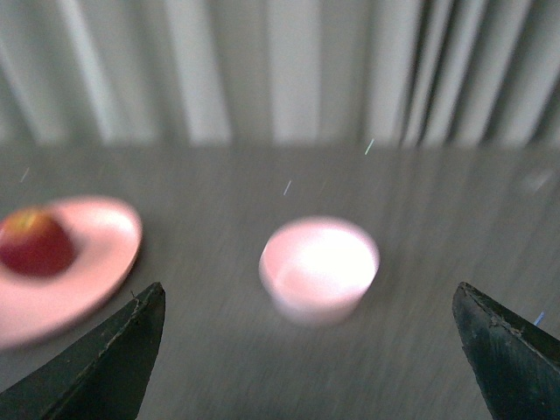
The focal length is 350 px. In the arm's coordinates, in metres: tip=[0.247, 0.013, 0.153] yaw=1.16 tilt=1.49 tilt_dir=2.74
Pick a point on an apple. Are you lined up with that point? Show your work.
Apple: pixel (36, 244)
Where the gripper would land, going straight down: below the picture
Offset right in the picture ≈ -0.287 m
Offset up in the picture ≈ 0.224 m
Picture right, in the arm's axes = (cos(yaw), sin(yaw)) = (cos(1.16), sin(1.16)) = (0.399, 0.917)
Picture up, in the arm's axes = (-sin(yaw), cos(yaw)) = (-0.917, 0.399)
Move = offset right × picture right + offset up × picture up = -0.287 × (0.399, 0.917) + 0.224 × (-0.917, 0.399) = (-0.320, -0.174) m
Goal = tip + move = (0.247, 0.013) + (-0.320, -0.174) = (-0.073, -0.161) m
Length of the move = √((-0.320)² + (-0.174)²) = 0.364 m
Lined up (within 0.02 m)? 0.364 ≥ 0.02, so no
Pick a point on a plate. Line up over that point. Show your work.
Plate: pixel (51, 302)
Where the gripper would land, going straight down: below the picture
Offset right in the picture ≈ -0.262 m
Offset up in the picture ≈ 0.176 m
Picture right, in the arm's axes = (cos(yaw), sin(yaw)) = (cos(1.16), sin(1.16)) = (0.399, 0.917)
Picture up, in the arm's axes = (-sin(yaw), cos(yaw)) = (-0.917, 0.399)
Move = offset right × picture right + offset up × picture up = -0.262 × (0.399, 0.917) + 0.176 × (-0.917, 0.399) = (-0.266, -0.170) m
Goal = tip + move = (0.247, 0.013) + (-0.266, -0.170) = (-0.019, -0.157) m
Length of the move = √((-0.266)² + (-0.170)²) = 0.316 m
Lined up before the move (within 0.02 m)? 0.316 ≥ 0.02, so no
